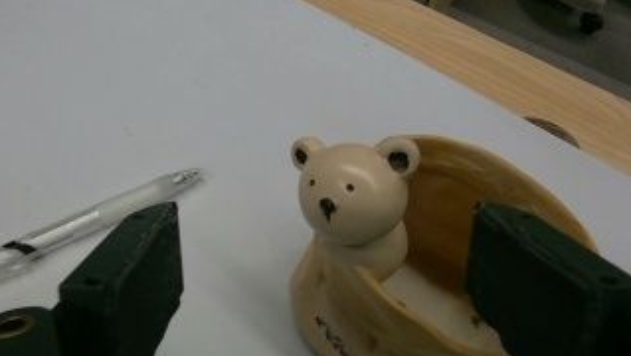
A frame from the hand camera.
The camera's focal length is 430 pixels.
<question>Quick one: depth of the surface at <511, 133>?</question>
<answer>Around 26.3 cm.</answer>
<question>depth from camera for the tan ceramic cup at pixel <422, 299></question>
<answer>Approximately 17.5 cm.</answer>
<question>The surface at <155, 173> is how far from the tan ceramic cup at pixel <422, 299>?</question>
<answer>Roughly 14.6 cm in a straight line.</answer>
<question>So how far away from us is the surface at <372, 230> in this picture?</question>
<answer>It's about 10.6 cm away.</answer>
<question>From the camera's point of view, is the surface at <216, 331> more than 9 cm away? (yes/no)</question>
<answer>Yes.</answer>
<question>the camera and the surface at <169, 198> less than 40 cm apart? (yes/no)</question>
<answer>Yes.</answer>
